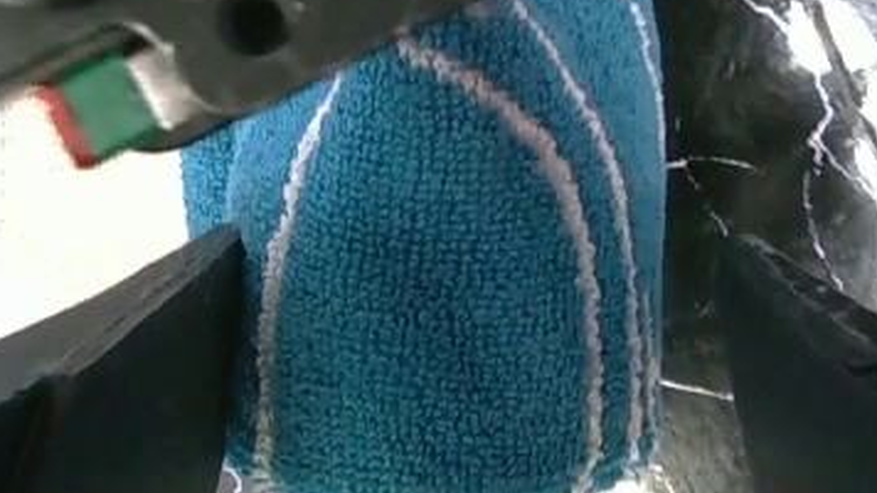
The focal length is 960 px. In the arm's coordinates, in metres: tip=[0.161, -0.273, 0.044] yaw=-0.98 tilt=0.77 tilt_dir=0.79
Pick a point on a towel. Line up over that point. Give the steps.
Towel: pixel (444, 208)
Spot straight below the gripper: (489, 254)
Error right in the image ≈ 0.000 m
Error up in the image ≈ 0.012 m
Image right, in the arm's axes = (cos(yaw), sin(yaw)) = (cos(-0.98), sin(-0.98)) = (0.557, -0.830)
Image up, in the arm's axes = (-sin(yaw), cos(yaw)) = (0.830, 0.557)
Move = error right × image right + error up × image up = 0.000 × (0.557, -0.830) + 0.012 × (0.830, 0.557) = (0.010, 0.007) m
Goal = tip + move = (0.161, -0.273) + (0.010, 0.007) = (0.171, -0.266) m
Distance to move = √(0.010² + 0.007²) = 0.012 m
Lined up before moving (within 0.02 m)? 0.012 < 0.02, so yes
